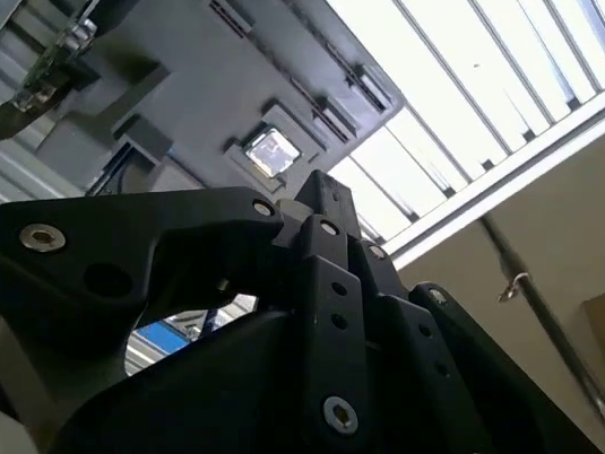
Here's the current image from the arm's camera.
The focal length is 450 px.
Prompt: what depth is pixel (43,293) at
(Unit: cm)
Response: 6.4

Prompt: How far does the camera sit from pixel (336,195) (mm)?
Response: 150

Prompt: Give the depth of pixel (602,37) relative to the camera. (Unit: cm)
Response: 32.1

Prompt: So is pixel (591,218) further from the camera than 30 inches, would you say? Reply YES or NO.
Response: YES

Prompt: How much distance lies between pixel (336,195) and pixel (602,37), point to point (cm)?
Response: 30.3

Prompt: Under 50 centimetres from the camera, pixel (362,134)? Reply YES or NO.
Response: YES

